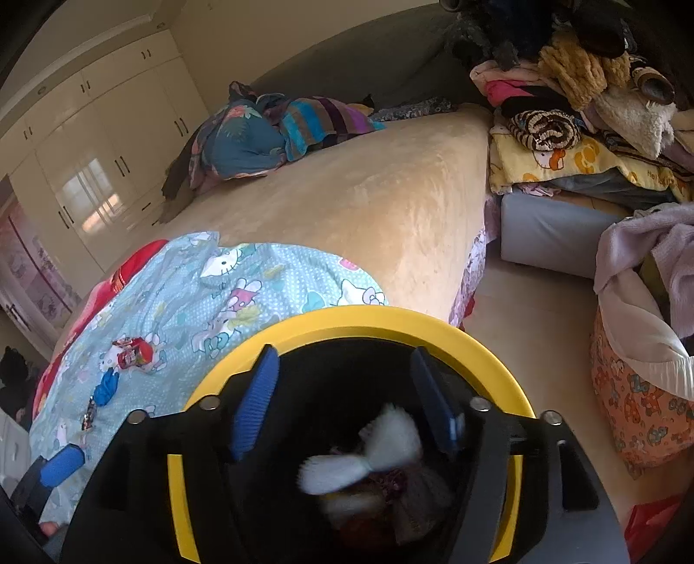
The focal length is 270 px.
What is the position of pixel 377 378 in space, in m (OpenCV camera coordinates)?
(0.026, 0.074, 0.201)

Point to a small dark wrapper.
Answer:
(89, 414)

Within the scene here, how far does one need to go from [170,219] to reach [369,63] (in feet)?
4.845

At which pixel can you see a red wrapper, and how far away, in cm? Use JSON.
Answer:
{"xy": [134, 353], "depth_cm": 31.1}

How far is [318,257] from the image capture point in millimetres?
354

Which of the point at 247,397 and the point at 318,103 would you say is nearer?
the point at 247,397

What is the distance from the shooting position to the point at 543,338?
0.572 metres

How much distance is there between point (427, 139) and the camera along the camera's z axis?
0.634 metres

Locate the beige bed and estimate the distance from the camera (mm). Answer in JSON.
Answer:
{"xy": [368, 195], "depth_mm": 458}

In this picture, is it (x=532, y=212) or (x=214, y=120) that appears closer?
(x=532, y=212)

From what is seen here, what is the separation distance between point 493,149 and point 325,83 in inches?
46.92

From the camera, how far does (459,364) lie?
0.159 m

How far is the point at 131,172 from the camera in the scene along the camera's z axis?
189.6 centimetres

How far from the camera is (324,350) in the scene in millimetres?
221

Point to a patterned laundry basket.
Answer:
(638, 391)

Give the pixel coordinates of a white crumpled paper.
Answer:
[368, 455]

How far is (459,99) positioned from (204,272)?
1.277m

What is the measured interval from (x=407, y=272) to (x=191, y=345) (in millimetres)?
320

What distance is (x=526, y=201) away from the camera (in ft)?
1.953

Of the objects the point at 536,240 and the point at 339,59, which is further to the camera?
the point at 339,59

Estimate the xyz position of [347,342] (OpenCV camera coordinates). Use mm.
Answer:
(2, 49, 218)

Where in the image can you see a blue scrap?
(106, 385)

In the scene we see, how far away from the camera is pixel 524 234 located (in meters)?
0.645
